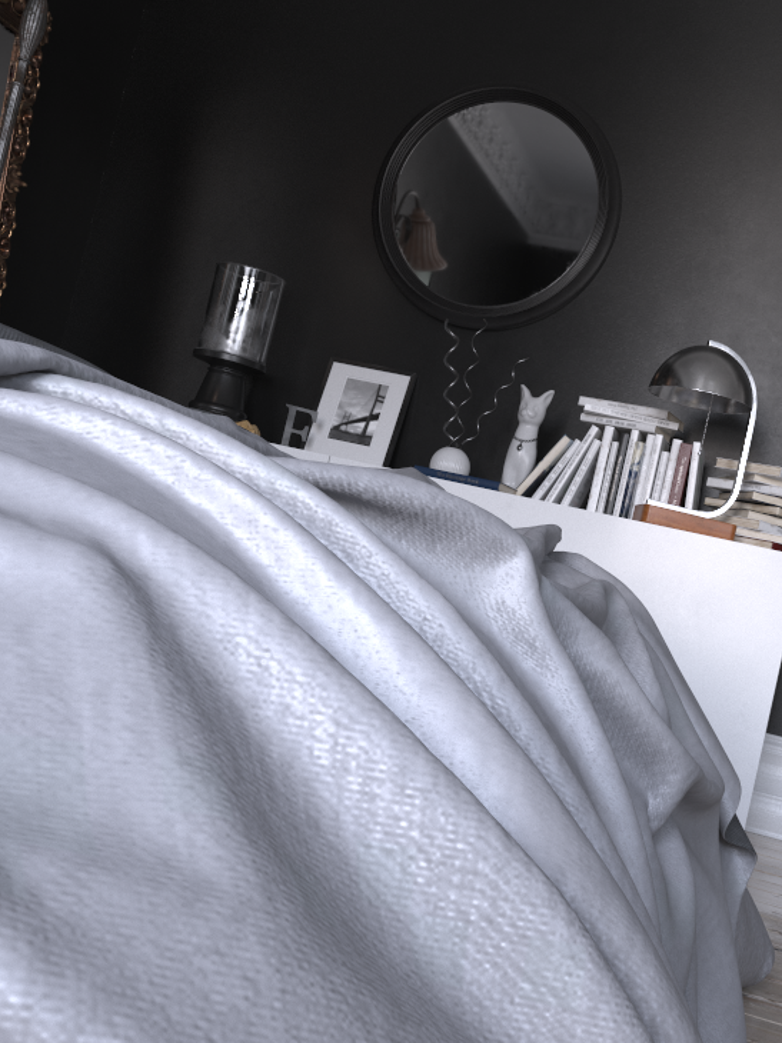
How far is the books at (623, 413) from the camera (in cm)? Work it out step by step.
Endpoints: (582, 409), (681, 425)
Physical size ≈ 33.1 cm
Size in pixels = √((681 − 582)² + (425 − 409)²) = 100 px
Focal length ≈ 1270 px
Distance from the camera = focal length × physical size ÷ size in pixels = 1270 × 33.1 ÷ 100 = 420.4 cm
